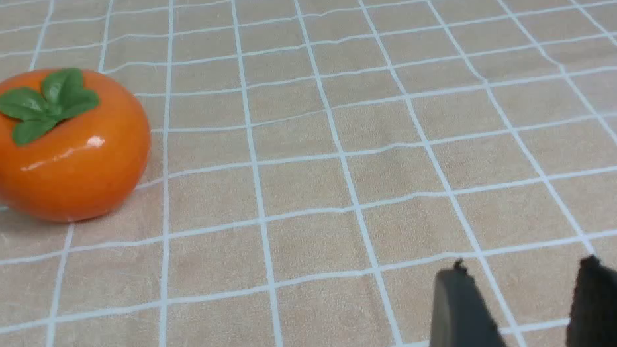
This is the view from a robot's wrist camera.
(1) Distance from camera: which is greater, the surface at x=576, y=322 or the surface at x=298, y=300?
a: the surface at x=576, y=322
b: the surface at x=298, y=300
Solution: b
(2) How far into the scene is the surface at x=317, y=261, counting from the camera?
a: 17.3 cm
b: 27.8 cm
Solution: b
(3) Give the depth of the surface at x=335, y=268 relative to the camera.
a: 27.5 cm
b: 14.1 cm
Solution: a
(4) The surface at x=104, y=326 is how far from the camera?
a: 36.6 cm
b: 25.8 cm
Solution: b
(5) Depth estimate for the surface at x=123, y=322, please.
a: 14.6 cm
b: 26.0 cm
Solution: b
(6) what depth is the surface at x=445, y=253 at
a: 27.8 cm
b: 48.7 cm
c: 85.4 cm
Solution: a
